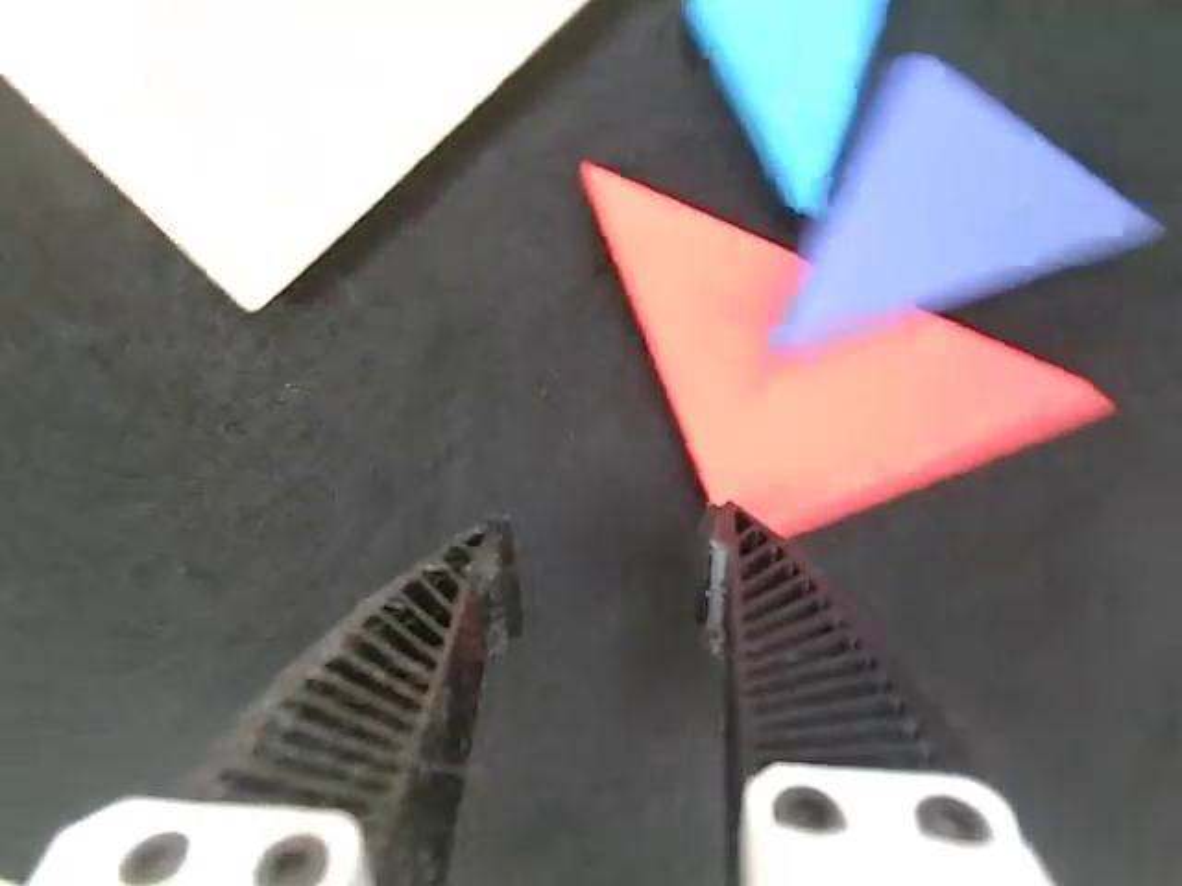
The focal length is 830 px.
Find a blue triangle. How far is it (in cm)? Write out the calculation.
Position in the image: (957, 207)
Edge pixels: (897, 60), (971, 299)
Size in the image = √((971 - 897)² + (299 - 60)²) = 250 px
Physical size ≈ 4.2 cm
Depth = focal length · physical size / size in the image = 830 · 4.2 / 250 = 13.9 cm
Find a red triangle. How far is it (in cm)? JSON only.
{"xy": [809, 442], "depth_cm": 15.2}
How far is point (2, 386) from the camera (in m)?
0.138
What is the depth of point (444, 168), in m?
0.135
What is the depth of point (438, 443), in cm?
15.0
